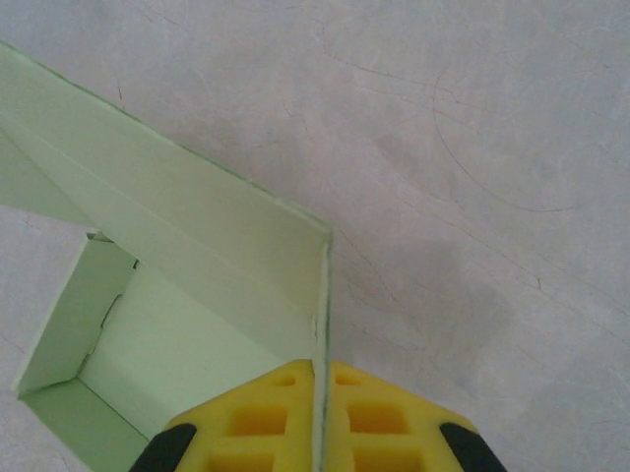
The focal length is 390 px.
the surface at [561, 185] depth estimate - 18.2 centimetres.
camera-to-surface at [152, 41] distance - 25.4 centimetres.
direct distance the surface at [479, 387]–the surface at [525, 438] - 2.9 centimetres.
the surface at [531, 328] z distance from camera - 18.2 centimetres.
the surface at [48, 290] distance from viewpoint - 26.7 centimetres.
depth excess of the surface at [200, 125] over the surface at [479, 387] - 5.3 centimetres.
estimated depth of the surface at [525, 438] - 18.0 centimetres.
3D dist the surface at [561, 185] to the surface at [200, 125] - 20.1 centimetres.
